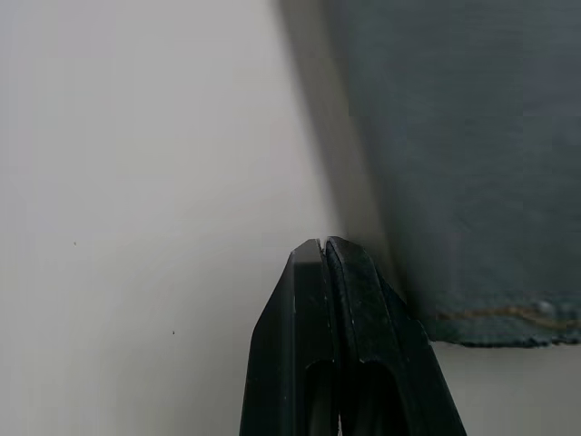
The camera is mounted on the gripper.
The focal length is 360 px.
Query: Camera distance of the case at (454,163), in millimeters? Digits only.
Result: 79
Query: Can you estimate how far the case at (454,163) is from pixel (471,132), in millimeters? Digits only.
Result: 9
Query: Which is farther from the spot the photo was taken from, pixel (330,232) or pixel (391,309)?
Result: pixel (330,232)
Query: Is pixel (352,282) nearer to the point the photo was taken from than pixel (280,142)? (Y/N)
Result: Y
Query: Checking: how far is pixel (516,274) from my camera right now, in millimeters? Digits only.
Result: 70
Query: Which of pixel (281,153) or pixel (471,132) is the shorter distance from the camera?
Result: pixel (471,132)
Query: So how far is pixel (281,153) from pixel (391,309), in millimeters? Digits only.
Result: 59
